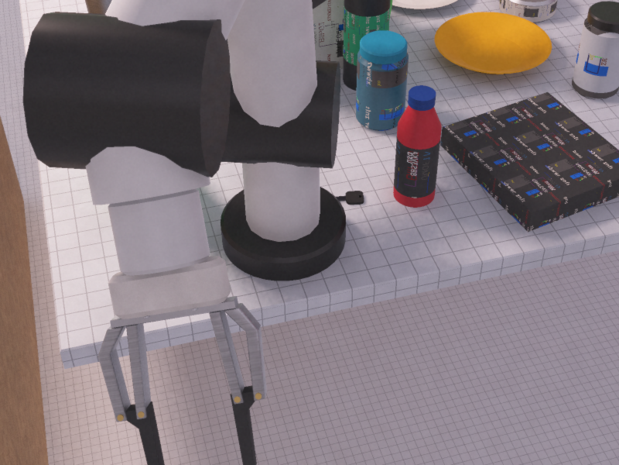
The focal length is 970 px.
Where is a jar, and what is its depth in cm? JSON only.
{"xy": [598, 53], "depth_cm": 124.2}
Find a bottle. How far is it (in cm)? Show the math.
Position in the image: (417, 149)
Endpoints: (396, 144), (439, 148)
Size in the image = √((439 - 396)² + (148 - 144)²) = 43 px
Actual size ≈ 4.8 cm
Depth = focal length × actual size / size in the image = 970 × 4.8 / 43 = 108.3 cm
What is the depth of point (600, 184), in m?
1.117
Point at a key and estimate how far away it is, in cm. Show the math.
Position in the image: (352, 198)
Endpoints: (336, 197), (363, 197)
Size in the image = 363 - 336 = 27 px
Actual size ≈ 3.2 cm
Depth = focal length × actual size / size in the image = 970 × 3.2 / 27 = 115.0 cm
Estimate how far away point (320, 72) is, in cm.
93.7
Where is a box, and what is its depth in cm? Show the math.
Position in the image: (535, 160)
Endpoints: (478, 182), (600, 135)
Size in the image = √((600 - 478)² + (182 - 135)²) = 131 px
Actual size ≈ 16.7 cm
Depth = focal length × actual size / size in the image = 970 × 16.7 / 131 = 123.7 cm
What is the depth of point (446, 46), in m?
1.370
